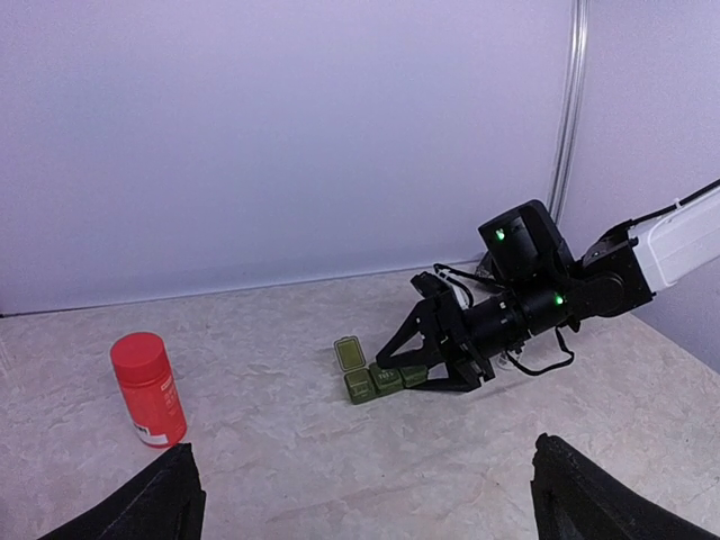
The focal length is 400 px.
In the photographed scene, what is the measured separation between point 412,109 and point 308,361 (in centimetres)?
45.0

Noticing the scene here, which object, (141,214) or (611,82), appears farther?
(611,82)

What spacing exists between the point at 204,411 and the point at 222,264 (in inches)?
11.91

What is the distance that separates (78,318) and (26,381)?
15.5 centimetres

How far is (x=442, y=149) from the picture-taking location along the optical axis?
70.2 cm

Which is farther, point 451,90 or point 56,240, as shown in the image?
point 451,90

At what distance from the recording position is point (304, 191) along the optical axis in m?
0.64

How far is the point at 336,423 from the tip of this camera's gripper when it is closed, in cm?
31.5

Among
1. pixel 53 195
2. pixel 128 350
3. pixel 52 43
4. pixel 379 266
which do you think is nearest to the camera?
pixel 128 350

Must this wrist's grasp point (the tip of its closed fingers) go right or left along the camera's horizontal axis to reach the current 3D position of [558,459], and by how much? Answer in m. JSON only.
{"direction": "right", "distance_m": 0.046}

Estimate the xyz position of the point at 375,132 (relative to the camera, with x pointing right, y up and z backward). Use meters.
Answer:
(0.023, 0.231, -0.638)

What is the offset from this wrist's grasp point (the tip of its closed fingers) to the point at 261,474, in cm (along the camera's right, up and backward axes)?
(-9.2, -13.4, -22.7)

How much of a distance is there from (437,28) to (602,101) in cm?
41.3

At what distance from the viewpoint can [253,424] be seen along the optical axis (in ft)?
1.24

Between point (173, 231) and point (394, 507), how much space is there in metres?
0.50

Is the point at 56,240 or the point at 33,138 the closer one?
the point at 33,138

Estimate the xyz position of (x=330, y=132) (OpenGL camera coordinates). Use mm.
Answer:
(-50, 221, -609)

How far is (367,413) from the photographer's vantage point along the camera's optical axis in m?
0.41

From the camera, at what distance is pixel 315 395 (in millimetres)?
426

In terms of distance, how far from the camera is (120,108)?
0.47m

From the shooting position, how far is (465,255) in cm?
83.5

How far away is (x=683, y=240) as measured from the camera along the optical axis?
0.26m

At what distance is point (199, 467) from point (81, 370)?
0.747 ft

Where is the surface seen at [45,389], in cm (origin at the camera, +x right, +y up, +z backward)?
(-38.4, -14.5, -36.0)

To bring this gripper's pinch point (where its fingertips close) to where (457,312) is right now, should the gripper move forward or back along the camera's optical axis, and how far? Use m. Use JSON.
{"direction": "forward", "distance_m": 0.283}

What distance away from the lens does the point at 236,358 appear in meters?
0.47

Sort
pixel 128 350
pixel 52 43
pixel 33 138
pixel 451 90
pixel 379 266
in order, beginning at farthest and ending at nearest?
pixel 379 266, pixel 451 90, pixel 33 138, pixel 52 43, pixel 128 350
